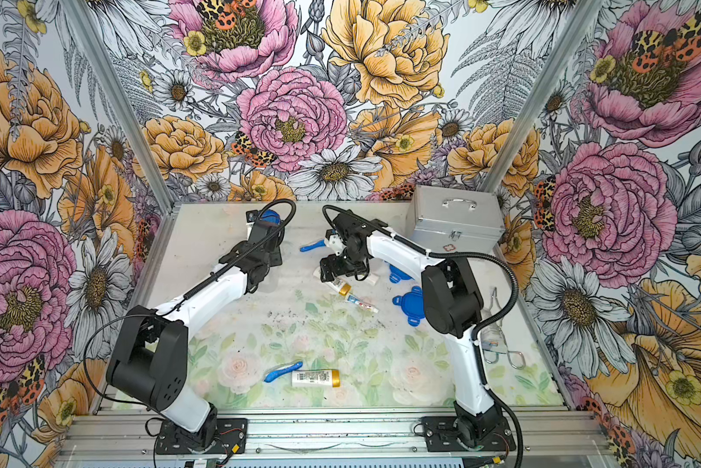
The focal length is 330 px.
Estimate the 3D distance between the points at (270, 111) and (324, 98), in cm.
16.5
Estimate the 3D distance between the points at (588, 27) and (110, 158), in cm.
127.4
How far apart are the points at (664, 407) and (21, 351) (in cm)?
124.6
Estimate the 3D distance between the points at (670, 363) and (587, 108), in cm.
57.9
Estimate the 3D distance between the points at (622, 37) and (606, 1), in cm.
11.0
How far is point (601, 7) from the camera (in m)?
0.758
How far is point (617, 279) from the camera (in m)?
0.720
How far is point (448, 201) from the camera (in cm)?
100.7
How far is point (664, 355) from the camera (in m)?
0.630
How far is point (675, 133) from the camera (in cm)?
60.7
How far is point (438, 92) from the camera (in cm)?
95.1
